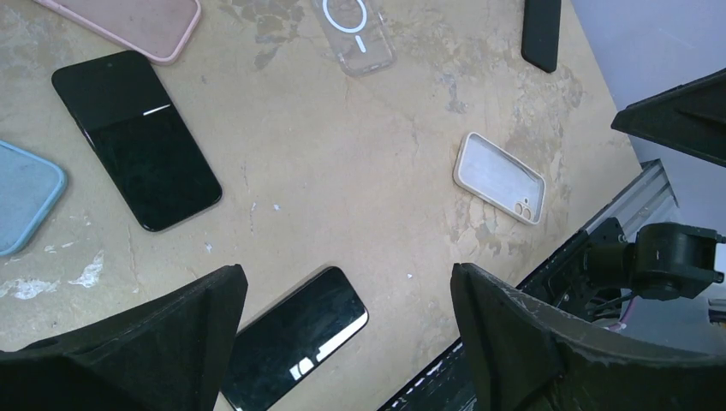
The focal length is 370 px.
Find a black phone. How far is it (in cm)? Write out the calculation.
Location: (110, 89)
Edges: (93, 60), (185, 218)
Apparent size = √((185 - 93)² + (218 - 60)²) = 183 px
Actual size ≈ 14.7 cm
Depth = focal length · actual size / apparent size = 370 · 14.7 / 183 = 29.7 cm
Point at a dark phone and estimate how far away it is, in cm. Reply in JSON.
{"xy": [540, 30], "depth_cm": 57.2}
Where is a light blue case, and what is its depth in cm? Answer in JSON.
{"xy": [31, 177], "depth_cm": 27.0}
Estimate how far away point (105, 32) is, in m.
0.302
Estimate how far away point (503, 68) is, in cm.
52.9
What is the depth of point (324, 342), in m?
0.353
